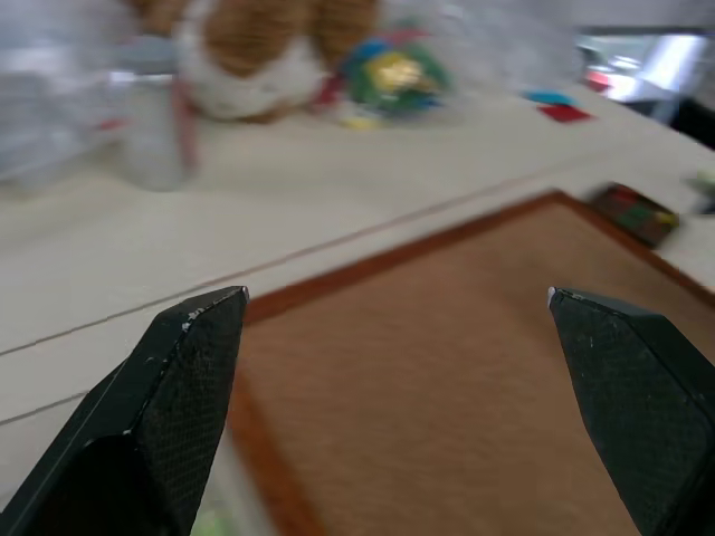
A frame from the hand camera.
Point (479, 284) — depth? about 33.7 cm
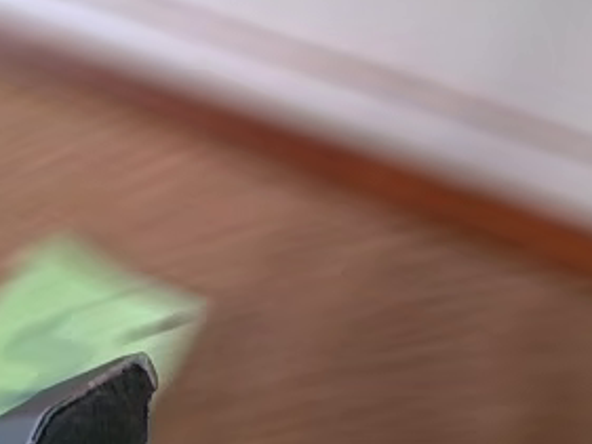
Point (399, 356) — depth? about 18.9 cm
